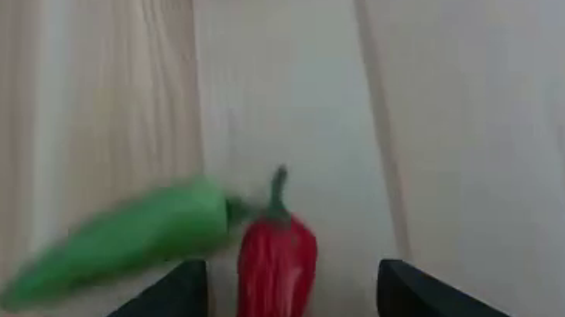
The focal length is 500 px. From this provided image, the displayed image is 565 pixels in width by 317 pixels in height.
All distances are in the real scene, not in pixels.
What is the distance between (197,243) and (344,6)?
3.01 inches

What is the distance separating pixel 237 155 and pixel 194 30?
0.128 feet

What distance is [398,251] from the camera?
0.389ft

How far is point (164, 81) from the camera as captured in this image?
134 mm

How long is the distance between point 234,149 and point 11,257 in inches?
2.41

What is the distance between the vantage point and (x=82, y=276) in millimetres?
111

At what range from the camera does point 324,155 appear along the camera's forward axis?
0.416ft

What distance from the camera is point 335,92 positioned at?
13.3 centimetres

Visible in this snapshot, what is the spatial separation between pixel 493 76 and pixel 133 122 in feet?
0.31

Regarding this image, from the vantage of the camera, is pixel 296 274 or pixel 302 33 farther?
pixel 302 33

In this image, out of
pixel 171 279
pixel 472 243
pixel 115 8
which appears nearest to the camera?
pixel 171 279

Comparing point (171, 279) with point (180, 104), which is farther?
point (180, 104)

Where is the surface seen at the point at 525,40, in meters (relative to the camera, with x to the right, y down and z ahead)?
(0.064, -0.031, 0.139)

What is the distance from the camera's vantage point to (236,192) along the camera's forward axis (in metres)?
0.12

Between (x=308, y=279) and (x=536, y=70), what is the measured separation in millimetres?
82

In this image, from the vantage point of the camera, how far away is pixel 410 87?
134 millimetres

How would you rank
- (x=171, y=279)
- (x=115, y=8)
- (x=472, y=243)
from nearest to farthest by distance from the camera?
(x=171, y=279)
(x=472, y=243)
(x=115, y=8)

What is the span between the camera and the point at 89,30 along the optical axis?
0.14m

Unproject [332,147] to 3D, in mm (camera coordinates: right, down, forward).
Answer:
(12, -2, 128)

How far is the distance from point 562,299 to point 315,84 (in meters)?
0.08

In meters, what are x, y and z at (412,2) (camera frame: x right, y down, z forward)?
(0.035, -0.042, 0.143)

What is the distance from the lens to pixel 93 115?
0.13 meters
